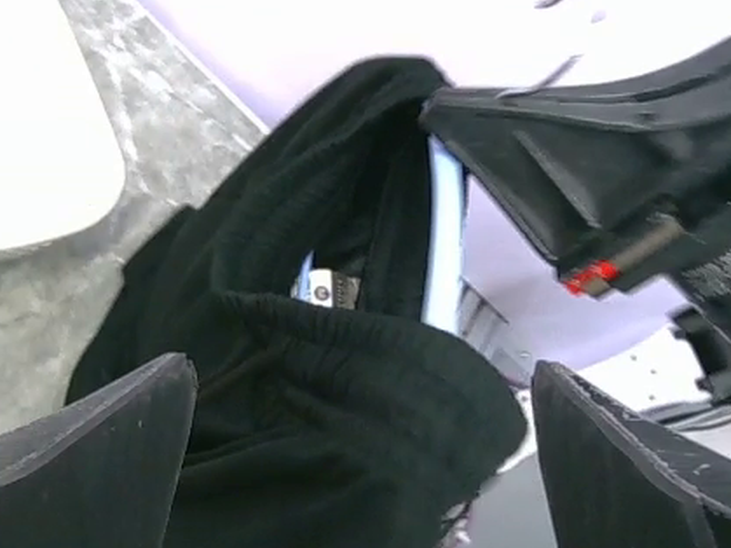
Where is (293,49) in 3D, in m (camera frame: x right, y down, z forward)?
(-0.082, -0.260, 0.803)

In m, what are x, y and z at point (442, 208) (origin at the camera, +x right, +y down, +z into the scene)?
(0.029, -0.024, 0.253)

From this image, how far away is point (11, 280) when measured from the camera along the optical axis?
586 mm

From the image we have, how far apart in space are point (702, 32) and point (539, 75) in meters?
0.15

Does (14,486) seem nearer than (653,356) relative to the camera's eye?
Yes

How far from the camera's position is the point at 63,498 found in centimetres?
9.1

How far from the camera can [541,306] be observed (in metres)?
0.86

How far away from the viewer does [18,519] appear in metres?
0.08

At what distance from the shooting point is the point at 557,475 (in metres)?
0.12

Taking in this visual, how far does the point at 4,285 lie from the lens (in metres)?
0.58

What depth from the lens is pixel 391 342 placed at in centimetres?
20.8

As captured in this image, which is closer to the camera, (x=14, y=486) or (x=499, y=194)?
(x=14, y=486)

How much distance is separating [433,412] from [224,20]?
731mm

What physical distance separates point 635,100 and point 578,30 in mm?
448

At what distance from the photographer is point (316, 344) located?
0.23 m

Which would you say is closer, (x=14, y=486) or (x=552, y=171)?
(x=14, y=486)

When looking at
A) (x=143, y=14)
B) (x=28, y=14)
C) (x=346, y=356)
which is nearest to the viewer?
(x=346, y=356)

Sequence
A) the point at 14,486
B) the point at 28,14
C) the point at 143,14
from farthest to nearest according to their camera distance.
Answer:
the point at 143,14
the point at 28,14
the point at 14,486

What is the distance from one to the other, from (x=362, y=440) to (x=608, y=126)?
0.455 feet

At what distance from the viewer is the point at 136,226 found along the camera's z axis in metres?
0.67

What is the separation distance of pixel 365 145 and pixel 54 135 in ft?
1.30

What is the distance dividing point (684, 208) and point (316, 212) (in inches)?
5.92

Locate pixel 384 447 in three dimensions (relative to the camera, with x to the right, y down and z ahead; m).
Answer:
(0.006, 0.052, 0.205)
